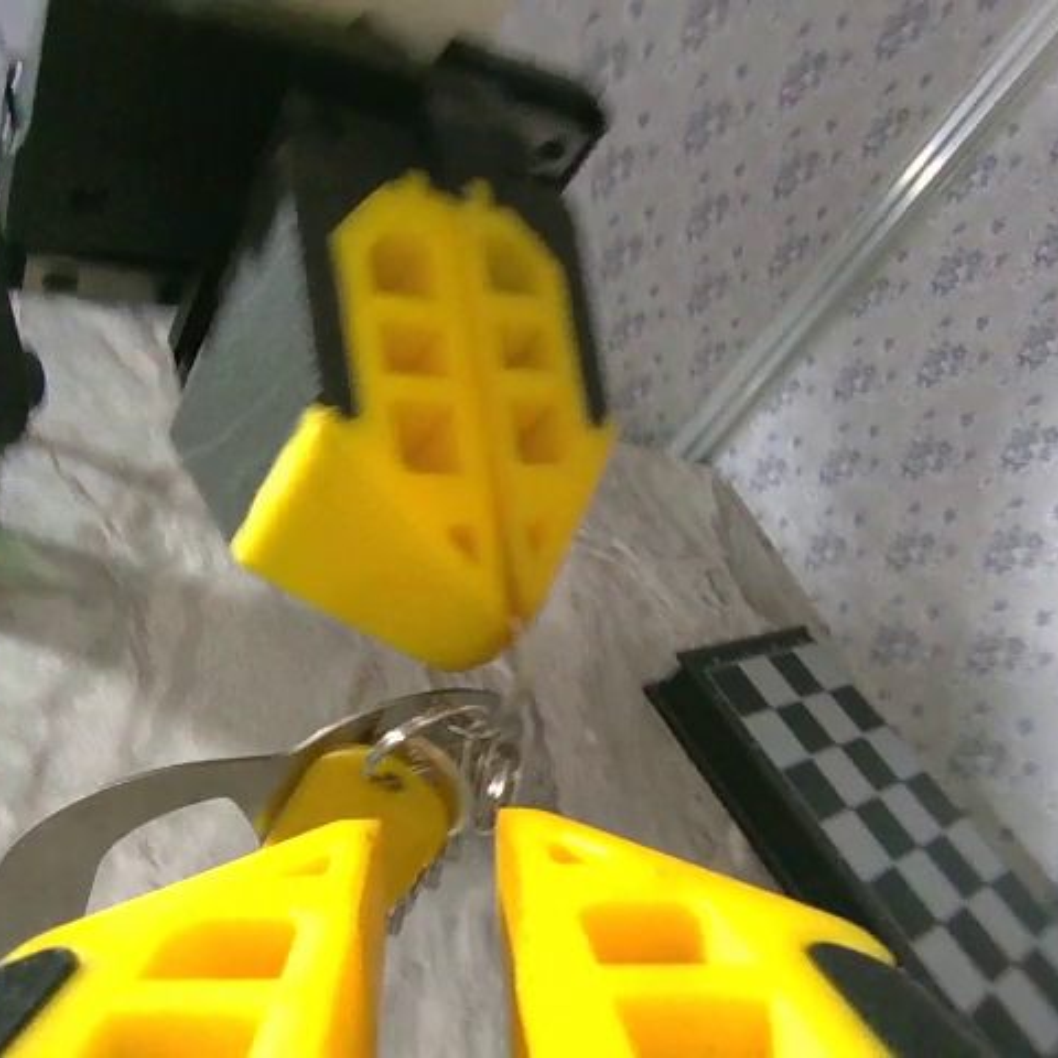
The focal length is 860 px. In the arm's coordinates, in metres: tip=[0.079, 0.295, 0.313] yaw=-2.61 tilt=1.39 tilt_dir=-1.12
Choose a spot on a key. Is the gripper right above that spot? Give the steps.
Key: pixel (366, 796)
Where the gripper would land: below the image
Offset right in the image ≈ -0.001 m
Offset up in the image ≈ 0.022 m
Image right, in the arm's axes = (cos(yaw), sin(yaw)) = (cos(-2.61), sin(-2.61)) = (-0.862, -0.507)
Image up, in the arm's axes = (-sin(yaw), cos(yaw)) = (0.507, -0.862)
Move = offset right · image right + offset up · image up = -0.001 · (-0.862, -0.507) + 0.022 · (0.507, -0.862) = (0.012, -0.018) m
New position = tip + move = (0.079, 0.295) + (0.012, -0.018) = (0.091, 0.277) m
Distance to move = √(0.012² + (-0.018)²) = 0.022 m
Lined up (within 0.02 m)? 0.022 ≥ 0.02, so no
